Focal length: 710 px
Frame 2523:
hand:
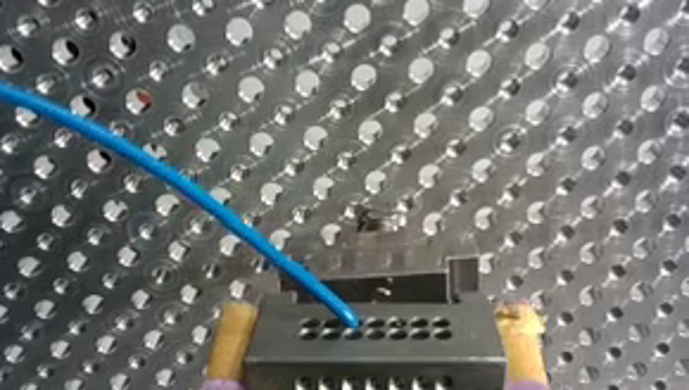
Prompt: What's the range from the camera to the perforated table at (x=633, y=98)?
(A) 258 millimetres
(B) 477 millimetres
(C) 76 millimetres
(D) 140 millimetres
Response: (A) 258 millimetres

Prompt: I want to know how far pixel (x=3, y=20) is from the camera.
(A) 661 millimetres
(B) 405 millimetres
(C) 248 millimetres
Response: (C) 248 millimetres

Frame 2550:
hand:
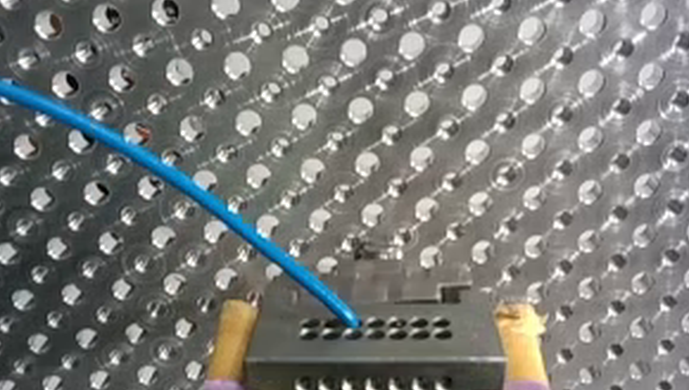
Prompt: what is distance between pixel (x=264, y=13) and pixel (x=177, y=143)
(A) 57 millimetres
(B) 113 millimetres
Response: (A) 57 millimetres

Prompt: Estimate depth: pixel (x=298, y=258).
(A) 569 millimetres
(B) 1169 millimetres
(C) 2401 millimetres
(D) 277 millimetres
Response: (D) 277 millimetres

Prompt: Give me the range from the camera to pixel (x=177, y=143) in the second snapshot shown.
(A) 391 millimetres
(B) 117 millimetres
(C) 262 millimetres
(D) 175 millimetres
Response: (C) 262 millimetres

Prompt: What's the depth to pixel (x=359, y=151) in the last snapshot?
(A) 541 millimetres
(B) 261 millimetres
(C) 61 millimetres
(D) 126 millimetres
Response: (B) 261 millimetres

